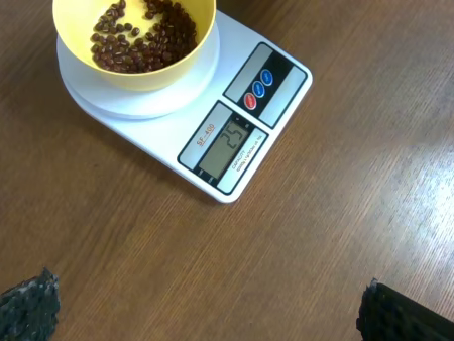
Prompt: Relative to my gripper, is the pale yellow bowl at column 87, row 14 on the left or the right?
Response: left

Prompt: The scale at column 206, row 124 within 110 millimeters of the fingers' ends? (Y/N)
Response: N.

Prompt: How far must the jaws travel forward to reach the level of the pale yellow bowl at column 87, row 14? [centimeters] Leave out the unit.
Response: 22.7

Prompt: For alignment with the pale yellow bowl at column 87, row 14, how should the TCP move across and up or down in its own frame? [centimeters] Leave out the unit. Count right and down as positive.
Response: [-10.3, -7.8]

